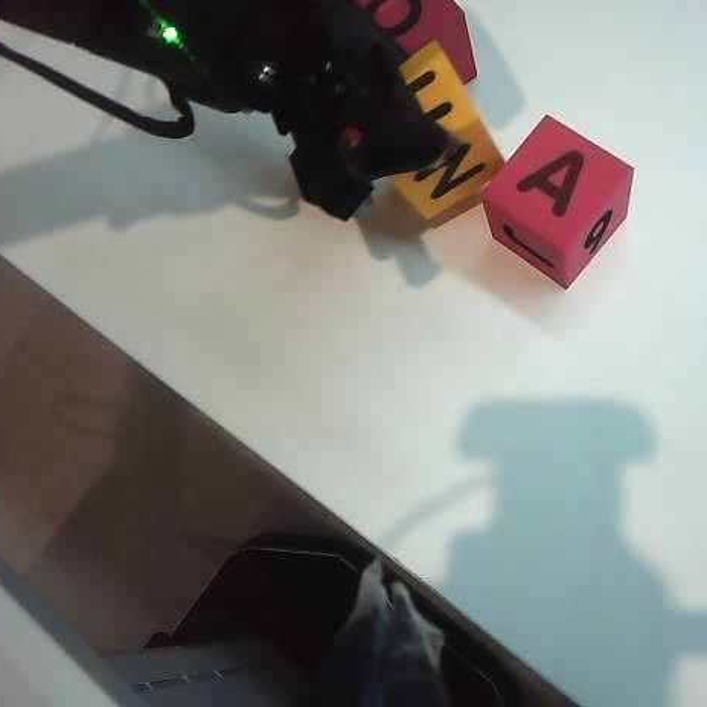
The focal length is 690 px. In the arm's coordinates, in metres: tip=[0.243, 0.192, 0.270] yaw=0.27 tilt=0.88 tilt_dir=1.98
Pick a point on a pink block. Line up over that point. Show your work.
Pink block: pixel (410, 6)
Spot straight below the gripper: (522, 583)
Gap right in the picture ≈ -0.048 m
Gap up in the picture ≈ 0.280 m
Picture right, in the arm's axes = (cos(yaw), sin(yaw)) = (cos(0.27), sin(0.27)) = (0.964, 0.267)
Picture up, in the arm's axes = (-sin(yaw), cos(yaw)) = (-0.267, 0.964)
Move = gap right × picture right + gap up × picture up = -0.048 × (0.964, 0.267) + 0.280 × (-0.267, 0.964) = (-0.121, 0.257) m
Target = tip + move = (0.243, 0.192) + (-0.121, 0.257) = (0.122, 0.449) m
Length of the move = √((-0.121)² + 0.257²) = 0.284 m
Lined up already (within 0.02 m)? 0.284 ≥ 0.02, so no
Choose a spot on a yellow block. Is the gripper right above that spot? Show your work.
Yellow block: pixel (476, 159)
Spot straight below the gripper: (522, 583)
Gap right in the picture ≈ -0.016 m
Gap up in the picture ≈ 0.194 m
Picture right, in the arm's axes = (cos(yaw), sin(yaw)) = (cos(0.27), sin(0.27)) = (0.964, 0.267)
Picture up, in the arm's axes = (-sin(yaw), cos(yaw)) = (-0.267, 0.964)
Move = gap right × picture right + gap up × picture up = -0.016 × (0.964, 0.267) + 0.194 × (-0.267, 0.964) = (-0.067, 0.183) m
Target = tip + move = (0.243, 0.192) + (-0.067, 0.183) = (0.176, 0.375) m
Length of the move = √((-0.067)² + 0.183²) = 0.195 m
Lined up (within 0.02 m)? 0.195 ≥ 0.02, so no
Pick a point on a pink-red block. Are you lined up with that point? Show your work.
Pink-red block: pixel (556, 200)
Spot straight below the gripper: (522, 583)
Gap right in the picture ≈ 0.022 m
Gap up in the picture ≈ 0.166 m
Picture right, in the arm's axes = (cos(yaw), sin(yaw)) = (cos(0.27), sin(0.27)) = (0.964, 0.267)
Picture up, in the arm's axes = (-sin(yaw), cos(yaw)) = (-0.267, 0.964)
Move = gap right × picture right + gap up × picture up = 0.022 × (0.964, 0.267) + 0.166 × (-0.267, 0.964) = (-0.023, 0.166) m
Target = tip + move = (0.243, 0.192) + (-0.023, 0.166) = (0.220, 0.358) m
Length of the move = √((-0.023)² + 0.166²) = 0.168 m
Lined up (within 0.02 m)? 0.168 ≥ 0.02, so no
